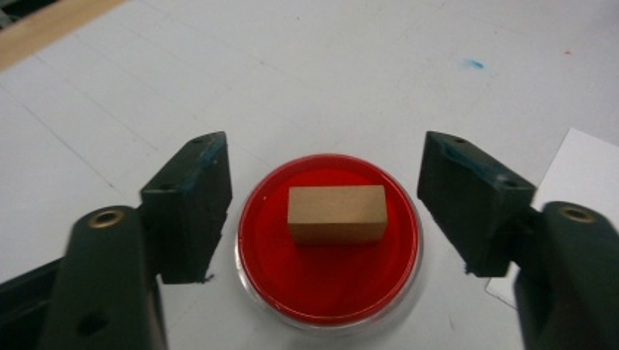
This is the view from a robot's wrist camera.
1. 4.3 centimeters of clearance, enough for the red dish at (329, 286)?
No.
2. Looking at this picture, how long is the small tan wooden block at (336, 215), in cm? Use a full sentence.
In real life, the small tan wooden block at (336, 215) is about 3.5 centimeters long.
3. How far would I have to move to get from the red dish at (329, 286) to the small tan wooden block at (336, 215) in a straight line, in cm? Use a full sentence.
The distance from the red dish at (329, 286) to the small tan wooden block at (336, 215) is 3.1 centimeters.
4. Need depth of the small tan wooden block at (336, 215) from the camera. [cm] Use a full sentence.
In this image, the depth of the small tan wooden block at (336, 215) is roughly 11.3 centimeters.
